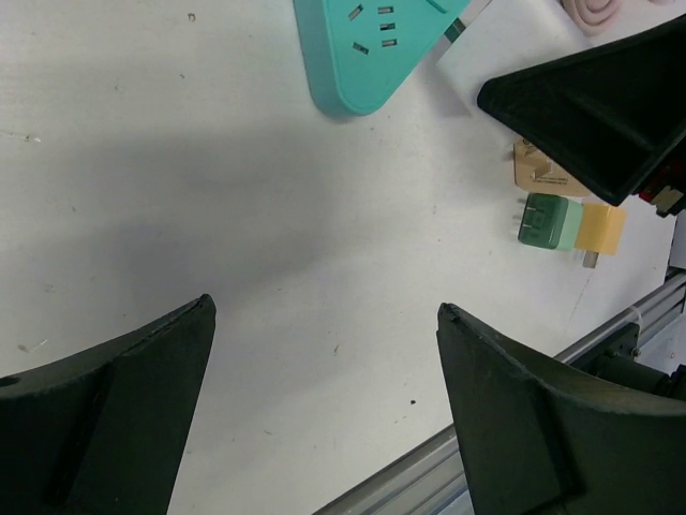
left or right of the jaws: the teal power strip Hmm, right.
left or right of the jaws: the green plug Hmm, right.
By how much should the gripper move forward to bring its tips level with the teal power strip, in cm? That'd be 10.0 centimetres.
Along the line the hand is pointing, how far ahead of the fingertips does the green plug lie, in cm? 14.4 centimetres in the pointing direction.
